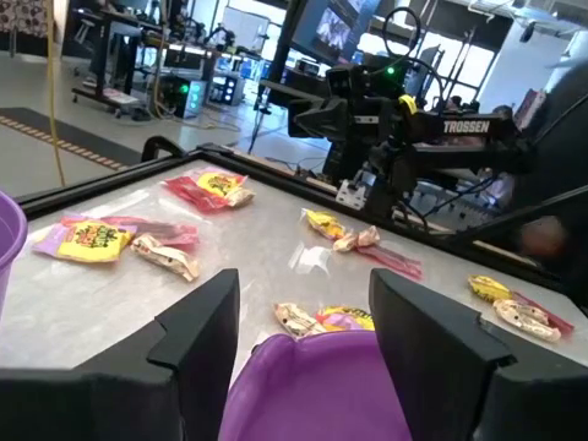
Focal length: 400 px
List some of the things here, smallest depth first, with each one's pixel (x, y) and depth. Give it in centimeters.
- crumpled snack wrapper: [292, 317]; 37.7 cm
- crumpled snack wrapper: [85, 240]; 39.5 cm
- crumpled snack wrapper: [147, 246]; 41.3 cm
- pink candy package: [169, 234]; 47.1 cm
- crumpled snack wrapper: [533, 321]; 52.3 cm
- yellow candy bag: [489, 289]; 58.0 cm
- pink candy package: [184, 188]; 61.1 cm
- crumpled snack wrapper: [369, 237]; 61.8 cm
- crumpled snack wrapper: [325, 223]; 63.1 cm
- yellow candy bag: [217, 183]; 66.2 cm
- computer monitor: [330, 32]; 149.4 cm

